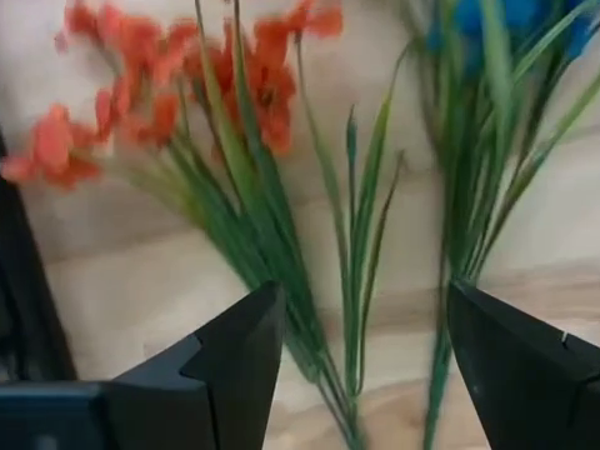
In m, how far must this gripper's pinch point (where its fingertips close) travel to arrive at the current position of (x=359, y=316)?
0.121

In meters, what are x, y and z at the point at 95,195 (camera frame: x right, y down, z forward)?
(-0.115, -0.016, 0.236)

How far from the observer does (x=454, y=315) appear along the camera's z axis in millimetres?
98

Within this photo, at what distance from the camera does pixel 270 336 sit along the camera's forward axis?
9.0 cm

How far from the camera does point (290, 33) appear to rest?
0.216m

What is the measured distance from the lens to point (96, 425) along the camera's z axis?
0.120 feet

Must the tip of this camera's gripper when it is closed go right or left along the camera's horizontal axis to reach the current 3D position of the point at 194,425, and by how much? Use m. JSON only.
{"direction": "left", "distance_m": 0.032}

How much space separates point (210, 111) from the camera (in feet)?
0.694

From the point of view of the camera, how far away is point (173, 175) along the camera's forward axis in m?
0.228

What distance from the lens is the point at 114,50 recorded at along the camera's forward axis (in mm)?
224

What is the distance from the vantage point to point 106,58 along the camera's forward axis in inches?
8.91

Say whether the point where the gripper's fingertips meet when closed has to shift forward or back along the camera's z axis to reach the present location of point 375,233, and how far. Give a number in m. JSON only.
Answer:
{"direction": "forward", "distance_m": 0.113}

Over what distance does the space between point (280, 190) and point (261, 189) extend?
0.011 metres

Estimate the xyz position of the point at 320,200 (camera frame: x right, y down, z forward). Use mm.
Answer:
(12, -13, 223)

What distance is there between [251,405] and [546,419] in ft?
0.171

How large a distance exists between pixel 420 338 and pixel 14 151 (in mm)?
253

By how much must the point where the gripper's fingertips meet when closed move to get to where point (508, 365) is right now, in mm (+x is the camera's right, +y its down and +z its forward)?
(21, 6, -35)

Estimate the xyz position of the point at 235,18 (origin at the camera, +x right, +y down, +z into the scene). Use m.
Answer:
(-0.033, -0.107, 0.213)

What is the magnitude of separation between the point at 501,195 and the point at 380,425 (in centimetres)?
15.0

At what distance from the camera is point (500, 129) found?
0.191 meters

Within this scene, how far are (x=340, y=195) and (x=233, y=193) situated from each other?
58 millimetres

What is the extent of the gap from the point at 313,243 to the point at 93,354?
0.147 meters
